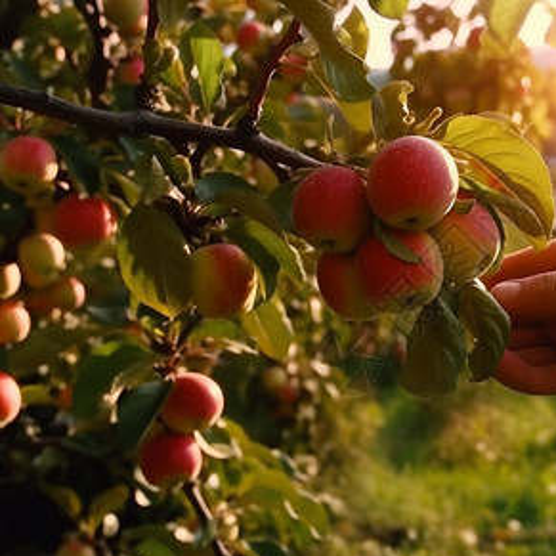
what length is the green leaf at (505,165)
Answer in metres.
0.099 metres
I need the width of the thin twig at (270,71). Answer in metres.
0.010 metres
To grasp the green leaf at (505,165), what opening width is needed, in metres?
0.045 metres
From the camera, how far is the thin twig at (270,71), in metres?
1.173 metres
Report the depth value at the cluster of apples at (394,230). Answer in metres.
1.097 metres
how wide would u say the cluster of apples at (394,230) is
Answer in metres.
0.135 metres
